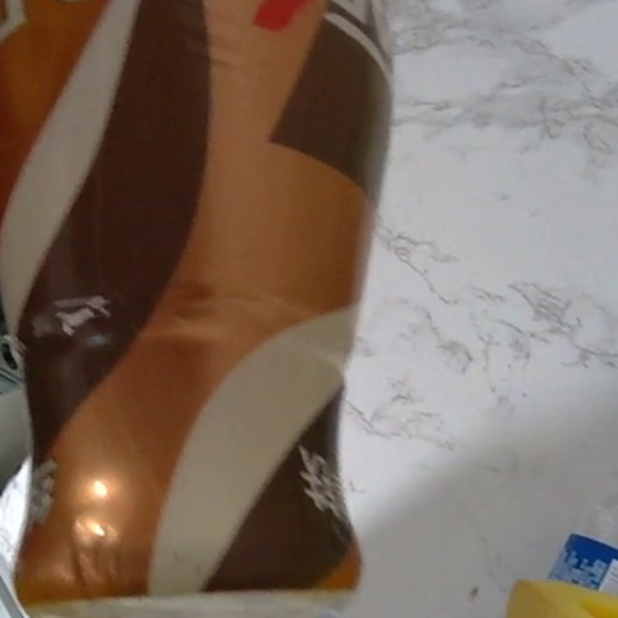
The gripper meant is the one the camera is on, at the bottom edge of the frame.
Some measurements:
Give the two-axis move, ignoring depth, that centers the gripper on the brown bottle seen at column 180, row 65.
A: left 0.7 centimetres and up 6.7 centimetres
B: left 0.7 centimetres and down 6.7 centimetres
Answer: A
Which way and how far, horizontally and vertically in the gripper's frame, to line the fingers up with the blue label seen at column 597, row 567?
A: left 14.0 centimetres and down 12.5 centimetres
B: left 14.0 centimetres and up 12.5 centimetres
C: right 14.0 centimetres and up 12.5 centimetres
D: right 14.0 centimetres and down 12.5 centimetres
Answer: D
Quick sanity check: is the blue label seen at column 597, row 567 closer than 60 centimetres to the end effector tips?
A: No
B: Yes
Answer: B
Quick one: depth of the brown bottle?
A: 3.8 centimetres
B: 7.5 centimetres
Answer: B
